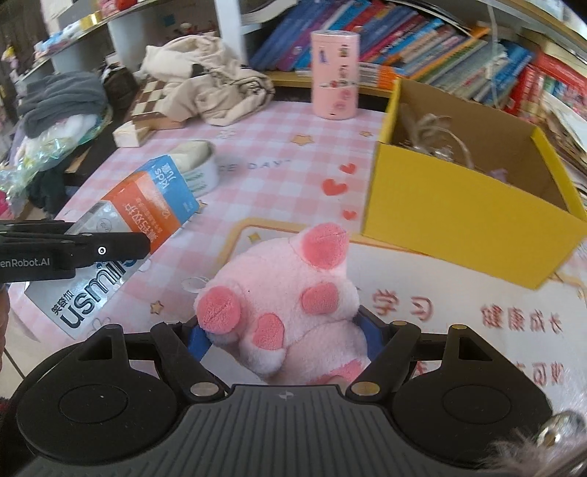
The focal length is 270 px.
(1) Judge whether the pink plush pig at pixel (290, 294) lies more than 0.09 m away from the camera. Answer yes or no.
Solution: Yes
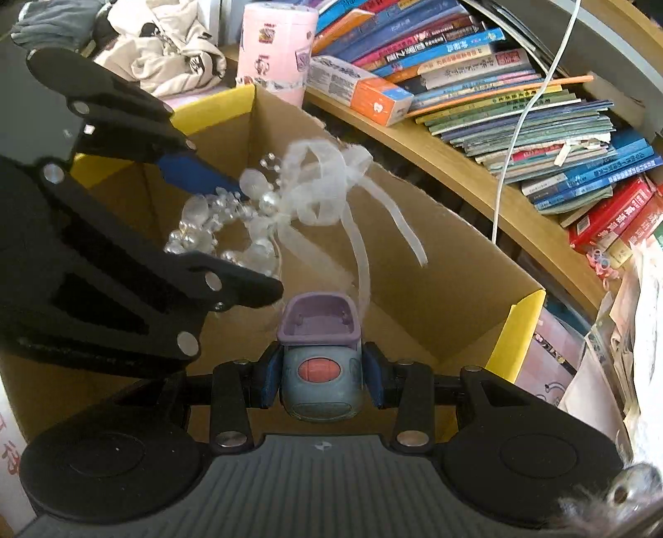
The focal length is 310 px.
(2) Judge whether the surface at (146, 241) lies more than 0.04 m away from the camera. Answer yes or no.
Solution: Yes
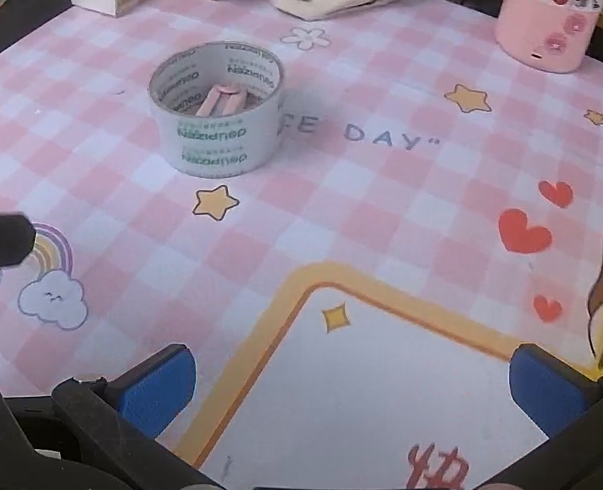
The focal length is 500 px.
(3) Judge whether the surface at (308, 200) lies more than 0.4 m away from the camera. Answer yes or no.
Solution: No
